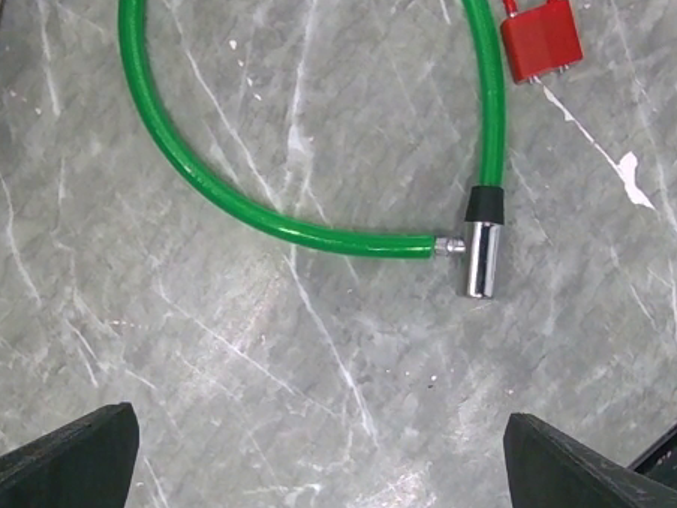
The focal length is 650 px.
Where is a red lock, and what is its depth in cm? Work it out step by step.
Location: (539, 32)
Edges: (506, 52), (575, 26)
Apparent size = √((575 - 506)² + (52 - 26)²) = 74 px
Physical size ≈ 3.5 cm
Depth = focal length · physical size / apparent size = 650 · 3.5 / 74 = 30.7 cm
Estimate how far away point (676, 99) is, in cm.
34.0
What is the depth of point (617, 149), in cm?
34.5
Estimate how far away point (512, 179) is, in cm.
34.9
